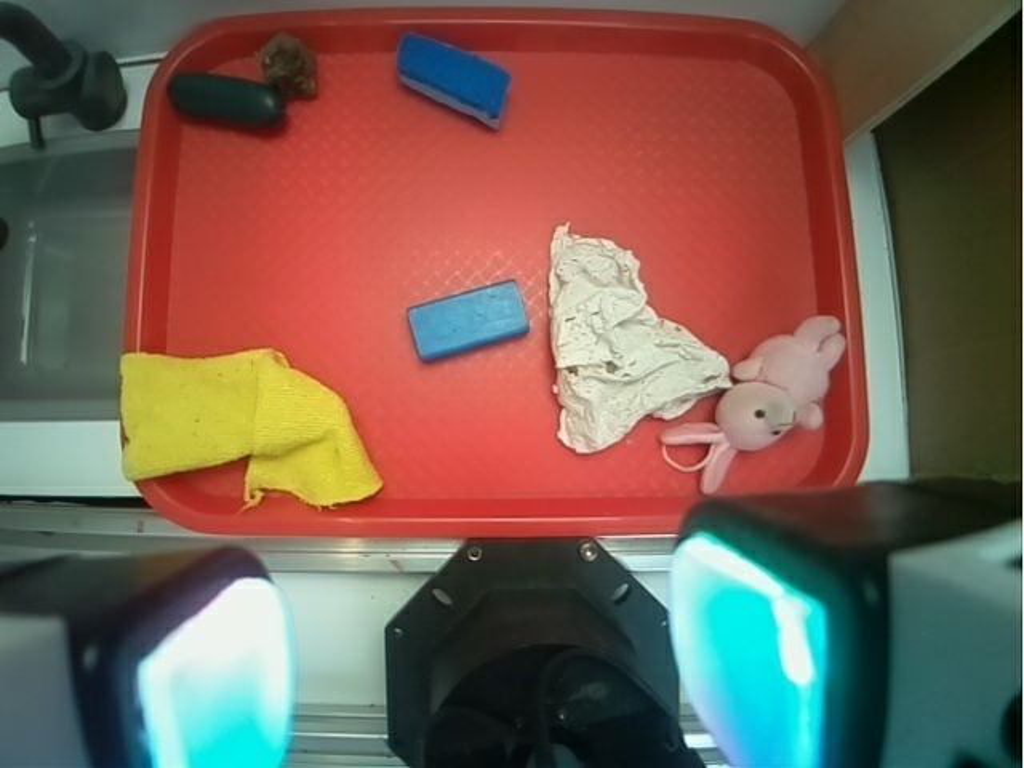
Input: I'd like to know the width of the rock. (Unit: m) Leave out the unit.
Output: 0.032
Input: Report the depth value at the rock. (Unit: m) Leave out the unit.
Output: 0.308
